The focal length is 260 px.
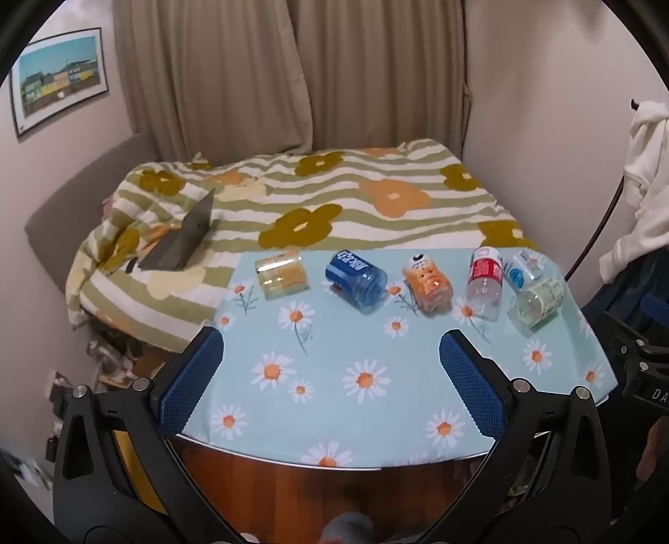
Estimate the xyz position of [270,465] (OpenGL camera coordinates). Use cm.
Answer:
(-7.8, -26.4, -23.7)

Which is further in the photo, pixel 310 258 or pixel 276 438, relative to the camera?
pixel 310 258

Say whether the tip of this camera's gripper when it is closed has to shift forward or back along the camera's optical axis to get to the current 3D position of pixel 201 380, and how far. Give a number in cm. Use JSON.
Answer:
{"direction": "back", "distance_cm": 4.3}

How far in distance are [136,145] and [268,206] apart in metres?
1.172

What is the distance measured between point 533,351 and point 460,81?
4.939ft

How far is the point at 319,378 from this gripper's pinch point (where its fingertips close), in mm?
240

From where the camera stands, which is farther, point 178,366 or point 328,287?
point 328,287

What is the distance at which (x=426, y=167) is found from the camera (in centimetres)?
119.5

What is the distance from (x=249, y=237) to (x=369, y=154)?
845 mm

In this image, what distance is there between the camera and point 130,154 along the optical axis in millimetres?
1173

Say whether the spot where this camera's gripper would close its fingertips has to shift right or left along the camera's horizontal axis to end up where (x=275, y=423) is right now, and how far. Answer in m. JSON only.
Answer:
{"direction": "left", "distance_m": 0.075}

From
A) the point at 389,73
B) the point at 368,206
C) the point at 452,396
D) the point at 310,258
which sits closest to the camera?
the point at 452,396

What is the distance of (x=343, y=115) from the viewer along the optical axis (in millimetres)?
1411

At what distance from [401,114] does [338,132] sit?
425 millimetres

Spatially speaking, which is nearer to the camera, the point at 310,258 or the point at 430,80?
the point at 310,258

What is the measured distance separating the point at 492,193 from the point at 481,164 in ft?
0.627

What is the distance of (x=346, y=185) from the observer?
102.2 cm

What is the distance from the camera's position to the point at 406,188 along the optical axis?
1052 millimetres

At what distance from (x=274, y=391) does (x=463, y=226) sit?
675 millimetres

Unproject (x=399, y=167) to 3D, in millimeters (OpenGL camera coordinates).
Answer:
(338, 449, -1224)

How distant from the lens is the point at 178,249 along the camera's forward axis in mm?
858

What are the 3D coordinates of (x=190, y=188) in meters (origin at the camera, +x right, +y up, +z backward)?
(-0.676, 0.317, -1.060)

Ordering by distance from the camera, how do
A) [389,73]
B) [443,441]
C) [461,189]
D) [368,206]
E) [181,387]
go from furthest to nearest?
1. [389,73]
2. [461,189]
3. [368,206]
4. [443,441]
5. [181,387]

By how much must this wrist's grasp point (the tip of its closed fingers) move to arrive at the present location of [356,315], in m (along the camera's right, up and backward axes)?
(0.038, -0.061, -0.274)

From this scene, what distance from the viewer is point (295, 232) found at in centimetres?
87.9

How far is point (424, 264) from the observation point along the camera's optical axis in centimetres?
39.8

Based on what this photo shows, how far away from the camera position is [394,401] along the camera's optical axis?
0.961 feet
